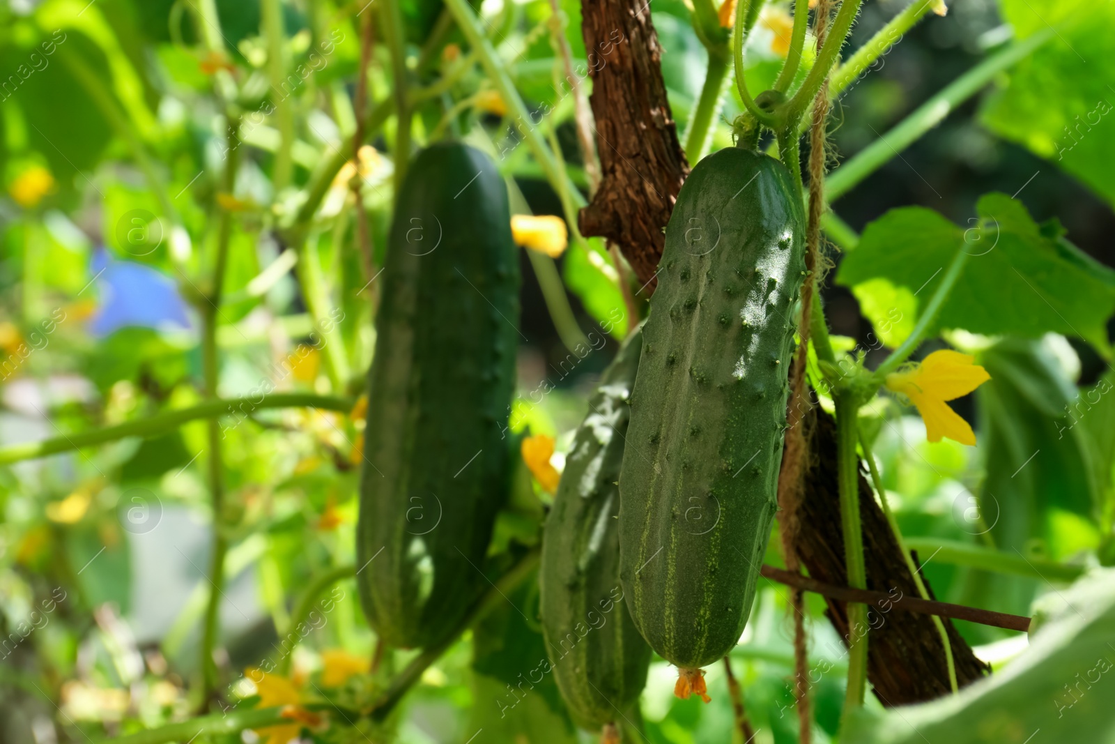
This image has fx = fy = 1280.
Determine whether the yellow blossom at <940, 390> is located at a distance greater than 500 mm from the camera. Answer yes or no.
No.
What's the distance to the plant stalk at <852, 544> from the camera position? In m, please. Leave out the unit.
0.310
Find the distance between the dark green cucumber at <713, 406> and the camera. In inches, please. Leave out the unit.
10.7
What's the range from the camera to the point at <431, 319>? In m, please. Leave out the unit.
0.405
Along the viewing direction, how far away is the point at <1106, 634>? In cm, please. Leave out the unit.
22.5
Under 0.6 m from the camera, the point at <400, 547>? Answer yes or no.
Yes.
